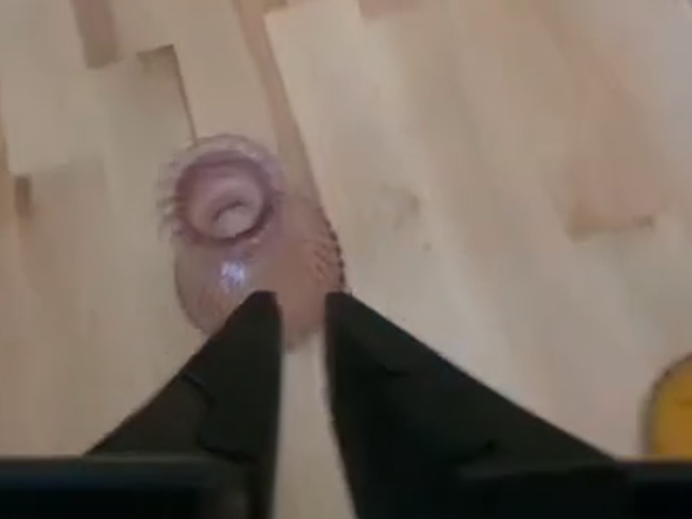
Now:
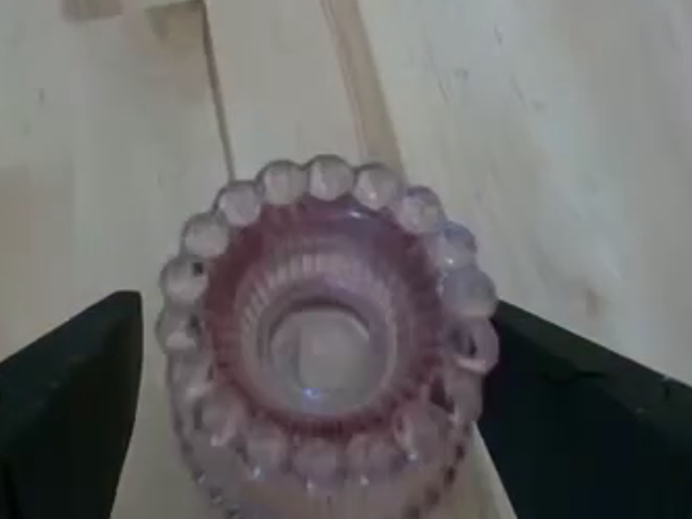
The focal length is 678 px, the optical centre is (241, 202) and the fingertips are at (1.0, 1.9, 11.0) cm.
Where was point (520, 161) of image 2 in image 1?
[369, 127]
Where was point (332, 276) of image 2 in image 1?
[236, 189]
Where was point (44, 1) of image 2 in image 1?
[71, 56]
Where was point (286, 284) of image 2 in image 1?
[217, 197]
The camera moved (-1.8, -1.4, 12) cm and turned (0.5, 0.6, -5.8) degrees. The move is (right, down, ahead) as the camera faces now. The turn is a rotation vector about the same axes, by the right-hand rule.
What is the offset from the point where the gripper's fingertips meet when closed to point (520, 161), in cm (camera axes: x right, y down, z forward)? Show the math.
In image 1: (369, 127)
Lens distortion: small
With the camera's turn undone = (369, 127) rotated by (-0.5, -0.6, 5.8) degrees = (368, 146)
Shift in x = 368 - 520 = -152 px
Pixels from centre = 368 - 241 = 127 px
Depth = (focal length · move right - pixels from centre · move ahead) / shift = (678 · (-1.8) - 127 · 12) / (-152) = (-1220.4 - 1524) / (-152) = -2744.4 / (-152) = 18.1 cm
Right of the camera = (x - centre x) · depth / focal length = (520 - 241) · 18.1 / 678 = 7.4 cm
Down from the camera = (y - centre y) · depth / focal length = (161 - 202) · 18.1 / 678 = -1.1 cm
Offset = (right, down, depth) - fingertips = (7.4, -1.1, 18.1) - (1.0, 1.9, 11.0) = (6.4, -3.0, 7.1) cm
Between the fingers? no
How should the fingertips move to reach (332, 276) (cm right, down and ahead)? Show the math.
In image 1: (236, 189)
Lens distortion: small
With the camera's turn undone = (236, 189) rotated by (-0.5, -0.6, 5.8) degrees = (230, 194)
Shift in x = 230 - 332 = -102 px
Pixels from centre = 230 - 241 = -11 px
Depth = (focal length · move right - pixels from centre · move ahead) / shift = (678 · (-1.8) - (-11) · 12) / (-102) = (-1220.4 - (-132)) / (-102) = -1088.4 / (-102) = 10.7 cm
Right of the camera = (x - centre x) · depth / focal length = (332 - 241) · 10.7 / 678 = 1.4 cm
Down from the camera = (y - centre y) · depth / focal length = (276 - 202) · 10.7 / 678 = 1.2 cm
Offset = (right, down, depth) - fingertips = (1.4, 1.2, 10.7) - (1.0, 1.9, 11.0) = (0.4, -0.7, -0.3) cm
Between the fingers? yes
